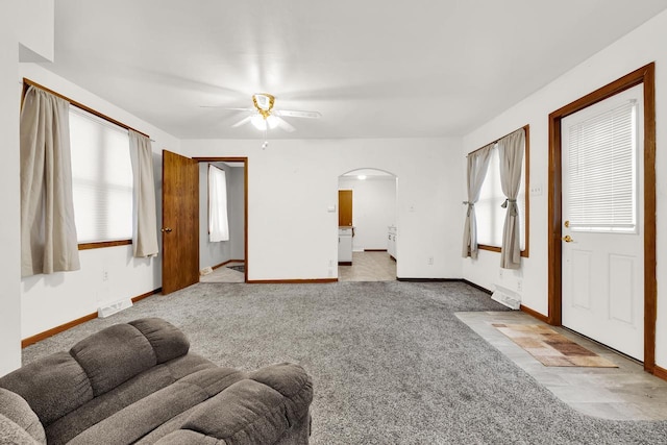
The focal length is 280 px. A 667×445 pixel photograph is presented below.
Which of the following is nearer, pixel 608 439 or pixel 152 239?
pixel 608 439

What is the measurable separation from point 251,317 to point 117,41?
110 inches

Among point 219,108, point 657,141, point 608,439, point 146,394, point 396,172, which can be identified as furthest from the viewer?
point 396,172

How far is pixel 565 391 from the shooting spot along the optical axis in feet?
5.84

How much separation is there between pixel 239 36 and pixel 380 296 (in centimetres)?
341

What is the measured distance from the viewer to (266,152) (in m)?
4.87

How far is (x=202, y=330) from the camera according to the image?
2764 mm

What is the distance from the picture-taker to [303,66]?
2.56 meters

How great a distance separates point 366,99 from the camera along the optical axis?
3295 mm

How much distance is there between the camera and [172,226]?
4.21 m

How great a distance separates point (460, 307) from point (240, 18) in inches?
144

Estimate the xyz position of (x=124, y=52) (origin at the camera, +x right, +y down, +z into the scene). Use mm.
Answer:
(-1774, -1442, 2365)

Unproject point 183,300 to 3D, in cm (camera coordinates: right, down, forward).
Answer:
(-205, 107, 381)

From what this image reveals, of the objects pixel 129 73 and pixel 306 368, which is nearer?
pixel 306 368

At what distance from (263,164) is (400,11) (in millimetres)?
3445

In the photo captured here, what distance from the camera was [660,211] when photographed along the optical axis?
6.39 ft

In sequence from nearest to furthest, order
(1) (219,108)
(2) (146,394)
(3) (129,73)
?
1. (2) (146,394)
2. (3) (129,73)
3. (1) (219,108)

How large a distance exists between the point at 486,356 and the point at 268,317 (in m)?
2.16

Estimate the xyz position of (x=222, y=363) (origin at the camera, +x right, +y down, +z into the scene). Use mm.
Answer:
(-847, 1074, 2127)

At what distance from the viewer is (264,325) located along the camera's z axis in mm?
2904

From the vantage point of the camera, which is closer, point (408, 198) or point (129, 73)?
point (129, 73)

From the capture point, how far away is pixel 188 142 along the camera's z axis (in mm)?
4887

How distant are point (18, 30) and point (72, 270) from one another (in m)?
2.05
